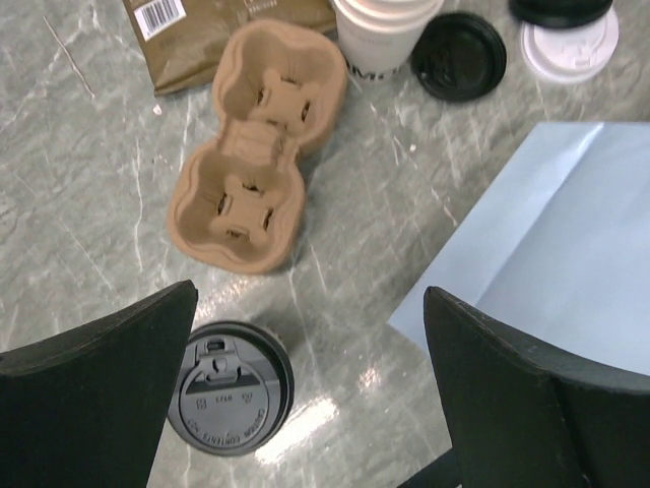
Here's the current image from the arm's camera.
[INFO] more distant: pixel (450, 320) or pixel (60, 96): pixel (60, 96)
[INFO] pixel (40, 219) distance from viewpoint: 15 inches
[INFO] range to pixel (16, 292): 15 inches
[INFO] d(pixel (60, 96), pixel (40, 219)): 5 inches
